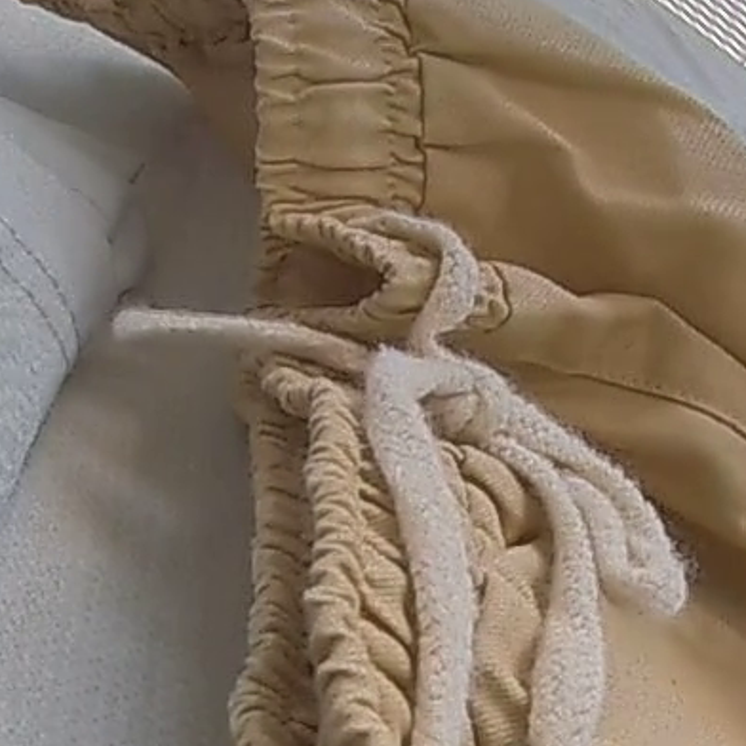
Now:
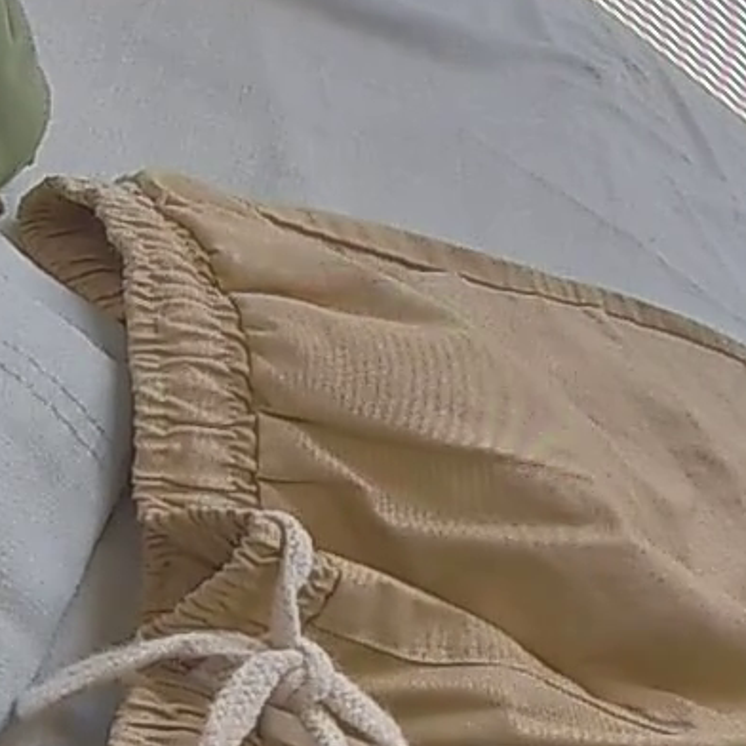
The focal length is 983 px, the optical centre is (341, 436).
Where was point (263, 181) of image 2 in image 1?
hidden
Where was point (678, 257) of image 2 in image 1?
hidden
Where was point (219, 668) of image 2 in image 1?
moved
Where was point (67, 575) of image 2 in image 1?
out of view
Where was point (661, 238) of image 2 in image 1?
hidden
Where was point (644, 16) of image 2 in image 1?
out of view
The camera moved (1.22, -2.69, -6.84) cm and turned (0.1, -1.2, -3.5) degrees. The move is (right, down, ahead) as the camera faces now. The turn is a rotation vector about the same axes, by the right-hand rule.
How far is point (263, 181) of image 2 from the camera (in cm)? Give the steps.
Same point in image 1: hidden, so can't triangulate
Depth by eye ≈ 35.2 cm
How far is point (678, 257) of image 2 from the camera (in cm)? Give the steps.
Same point in image 1: hidden, so can't triangulate
Depth by eye ≈ 58.1 cm
